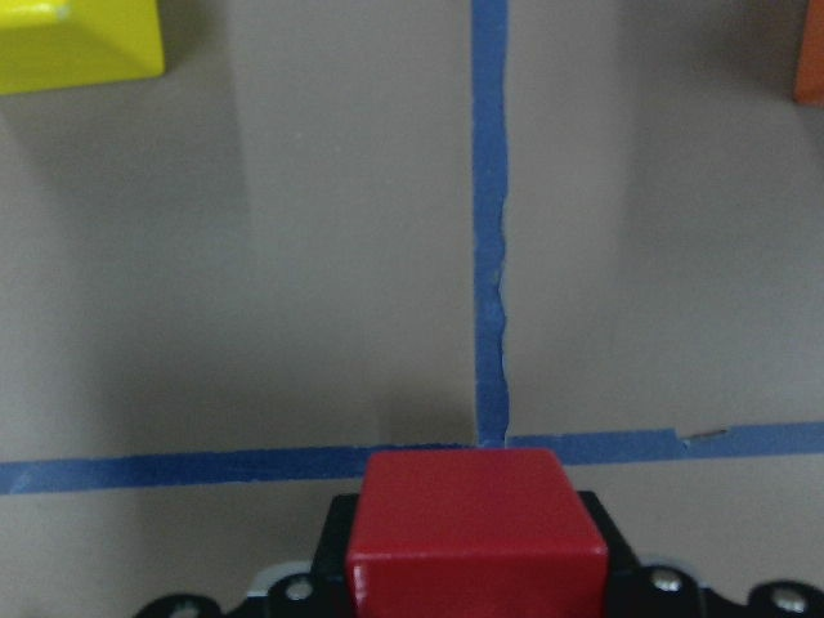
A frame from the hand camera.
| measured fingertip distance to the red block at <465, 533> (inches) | 1.8 |
